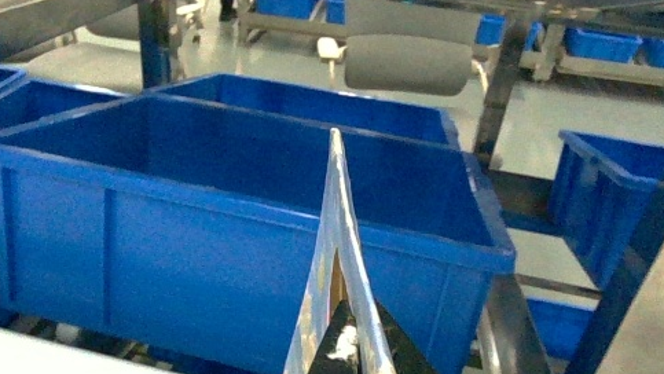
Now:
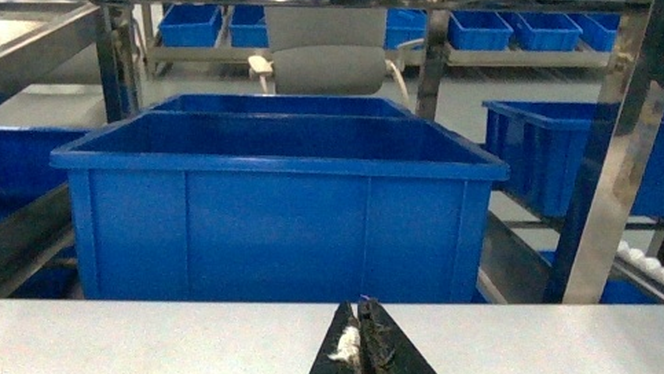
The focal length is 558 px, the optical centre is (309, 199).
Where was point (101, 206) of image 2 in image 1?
[15, 211]
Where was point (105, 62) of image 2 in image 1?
[144, 28]
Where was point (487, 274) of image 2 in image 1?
[498, 356]
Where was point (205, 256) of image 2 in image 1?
[125, 289]
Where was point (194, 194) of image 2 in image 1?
[115, 217]
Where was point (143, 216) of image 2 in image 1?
[59, 231]
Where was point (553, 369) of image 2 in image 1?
out of view
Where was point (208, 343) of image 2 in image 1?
out of view
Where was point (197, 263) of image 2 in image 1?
[116, 295]
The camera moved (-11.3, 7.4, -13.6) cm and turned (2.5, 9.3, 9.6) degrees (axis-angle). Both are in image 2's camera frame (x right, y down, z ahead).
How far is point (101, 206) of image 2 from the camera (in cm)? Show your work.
Same point in image 1: (15, 211)
Lens distortion: small
Corrected for the turn = (15, 211) rotated by (-2.5, -9.3, -9.6) degrees = (-105, 301)
Disparity in x = -105 − 101 = -206 px
Pixels from centre = -105 − 309 = -414 px
Depth = (focal length × move right − pixels from centre × move ahead) ÷ disparity = (558 × (-11.3) − (-414) × (-13.6)) ÷ (-206) = (-6305.4 − 5630.4) ÷ (-206) = -11935.8 ÷ (-206) = 57.9 cm
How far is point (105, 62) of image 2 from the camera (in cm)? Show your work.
Same point in image 1: (144, 28)
Lens distortion: small
Corrected for the turn = (144, 28) rotated by (-2.5, -9.3, -9.6) degrees = (16, 83)
Disparity in x = 16 − 105 = -89 px
Pixels from centre = 16 − 309 = -293 px
Depth = (focal length × move right − pixels from centre × move ahead) ÷ disparity = (558 × (-11.3) − (-293) × (-13.6)) ÷ (-89) = (-6305.4 − 3984.8) ÷ (-89) = -10290.2 ÷ (-89) = 115.6 cm
